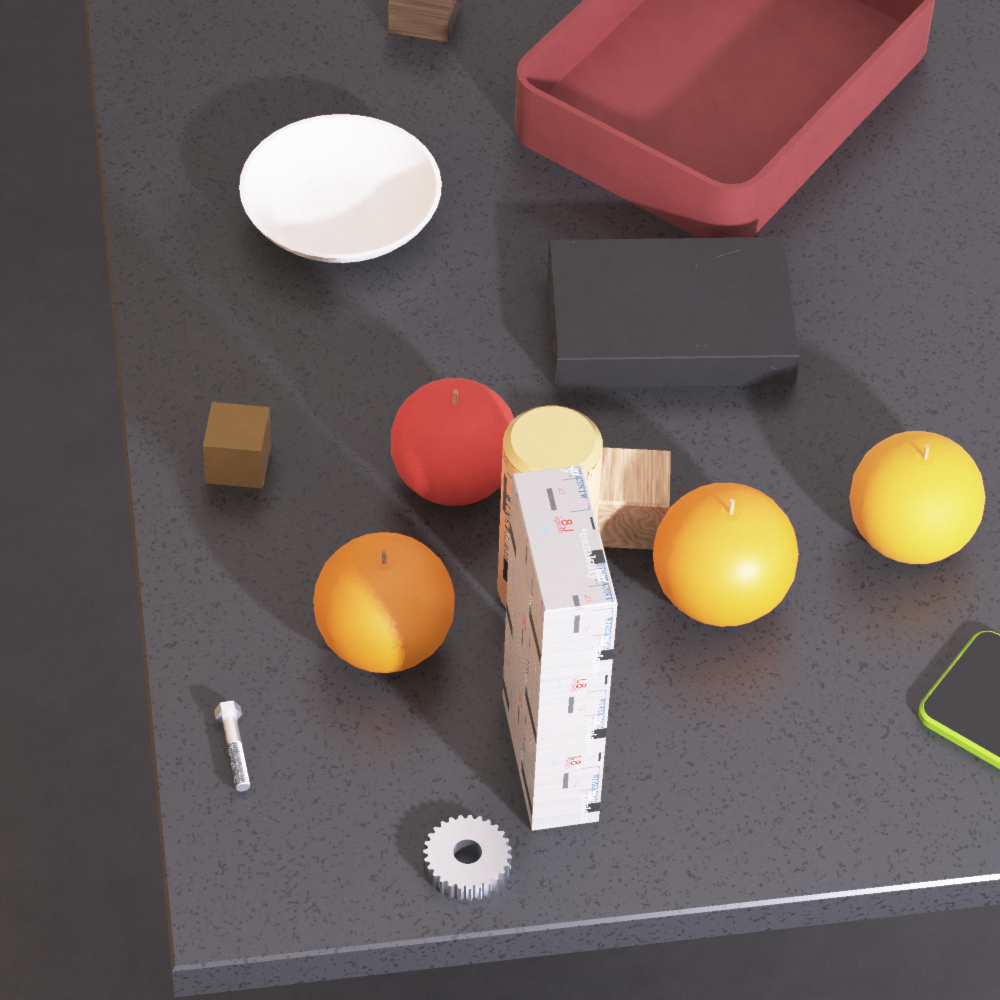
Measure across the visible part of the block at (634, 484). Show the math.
Actual size ≈ 5.6 cm
Opposite edges: (631, 547), (636, 449)
Size in pixels = √((636 − 631)² + (547 − 449)²) = 98 px
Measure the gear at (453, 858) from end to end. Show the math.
Actual size ≈ 4.5 cm
Opposite edges: (423, 858), (510, 858)
Size in pixels = 510 − 423 = 87 px
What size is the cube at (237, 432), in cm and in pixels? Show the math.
Actual size ≈ 4.7 cm
Opposite edges: (233, 485), (240, 404)
Size in pixels = √((240 − 233)² + (485 − 404)²) = 81 px
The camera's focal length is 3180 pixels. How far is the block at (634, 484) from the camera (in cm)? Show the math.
Depth = focal length × actual size ÷ size in pixels = 3180 × 5.6 ÷ 98 = 181.7 cm
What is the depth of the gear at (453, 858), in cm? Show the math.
Depth = focal length × actual size ÷ size in pixels = 3180 × 4.5 ÷ 87 = 164.5 cm
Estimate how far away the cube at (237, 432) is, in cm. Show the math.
Depth = focal length × actual size ÷ size in pixels = 3180 × 4.7 ÷ 81 = 184.5 cm
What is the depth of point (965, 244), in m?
1.97
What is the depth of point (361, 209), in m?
1.97
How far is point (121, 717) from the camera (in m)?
2.88
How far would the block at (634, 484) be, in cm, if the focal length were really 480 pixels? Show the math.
Depth = focal length × actual size ÷ size in pixels = 480 × 5.6 ÷ 98 = 27.4 cm
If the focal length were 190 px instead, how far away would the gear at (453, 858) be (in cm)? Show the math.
Depth = focal length × actual size ÷ size in pixels = 190 × 4.5 ÷ 87 = 9.8 cm
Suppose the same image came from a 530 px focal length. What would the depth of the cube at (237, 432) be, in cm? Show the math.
Depth = focal length × actual size ÷ size in pixels = 530 × 4.7 ÷ 81 = 30.8 cm
